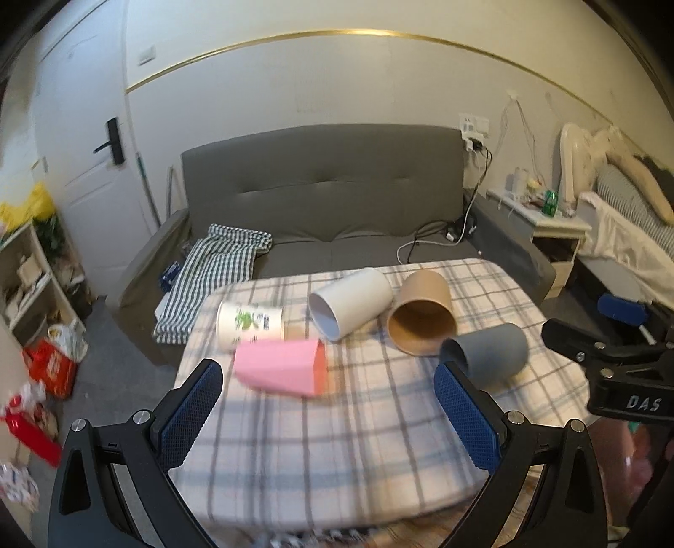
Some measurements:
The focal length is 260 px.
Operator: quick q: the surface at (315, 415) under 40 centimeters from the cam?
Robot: yes
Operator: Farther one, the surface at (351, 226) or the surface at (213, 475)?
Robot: the surface at (351, 226)
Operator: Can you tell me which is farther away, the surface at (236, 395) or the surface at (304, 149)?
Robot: the surface at (304, 149)
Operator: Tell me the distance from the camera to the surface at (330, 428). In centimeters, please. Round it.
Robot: ~25 centimeters
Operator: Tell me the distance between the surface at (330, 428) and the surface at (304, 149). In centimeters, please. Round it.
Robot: ~90 centimeters
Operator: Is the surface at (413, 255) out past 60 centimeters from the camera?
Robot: yes
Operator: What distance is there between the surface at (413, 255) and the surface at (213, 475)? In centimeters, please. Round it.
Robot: ~85 centimeters
